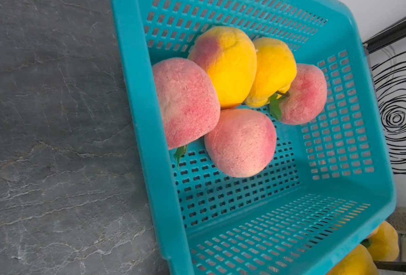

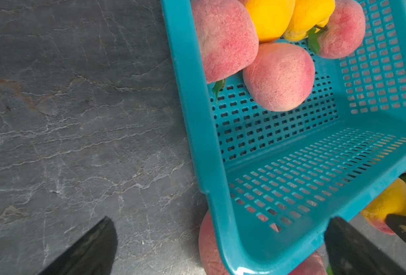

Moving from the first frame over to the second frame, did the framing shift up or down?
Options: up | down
down
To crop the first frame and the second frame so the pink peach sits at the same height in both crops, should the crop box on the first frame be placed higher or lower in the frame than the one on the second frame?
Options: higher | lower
lower
